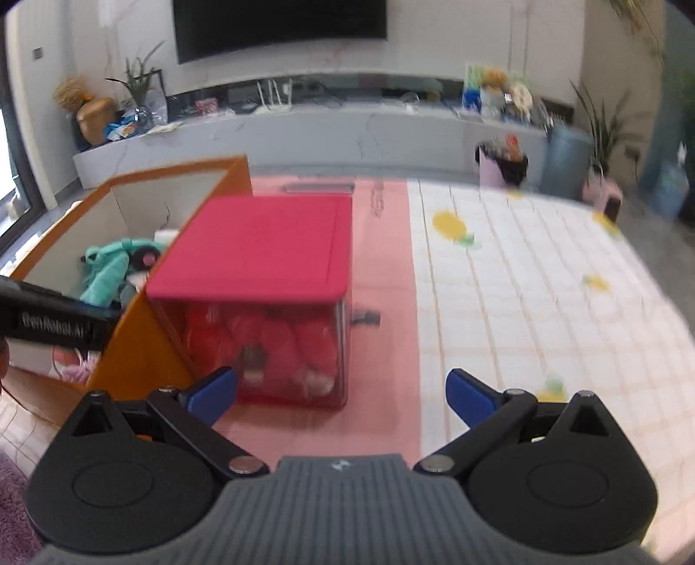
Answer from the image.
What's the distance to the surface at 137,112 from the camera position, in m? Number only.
1.55

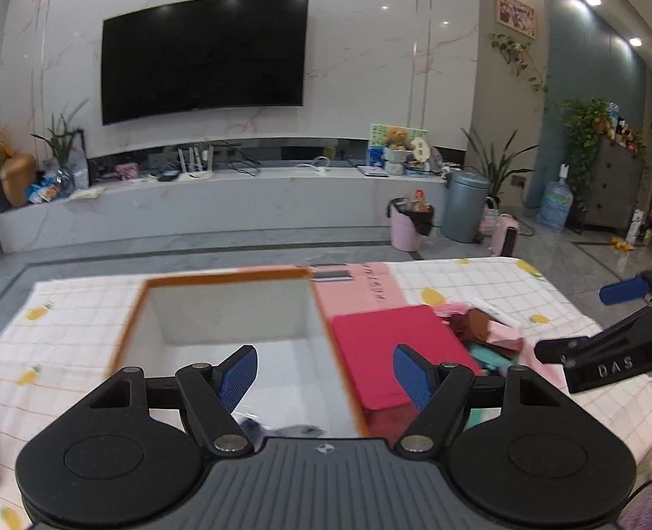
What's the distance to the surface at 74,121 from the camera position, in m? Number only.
1.39

